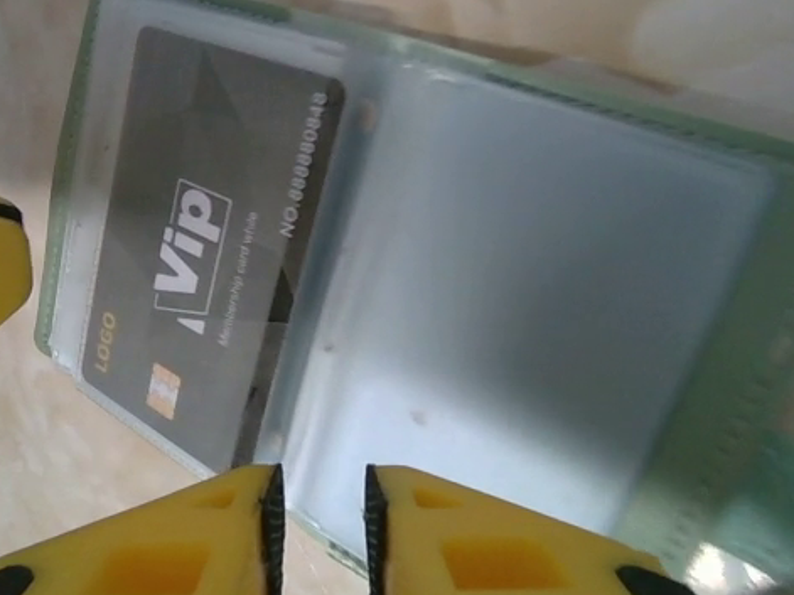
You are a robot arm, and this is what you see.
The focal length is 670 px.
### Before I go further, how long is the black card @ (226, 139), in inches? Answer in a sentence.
My estimate is 3.5 in.

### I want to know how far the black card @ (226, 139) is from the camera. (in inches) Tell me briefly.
Maybe 5.4 in.

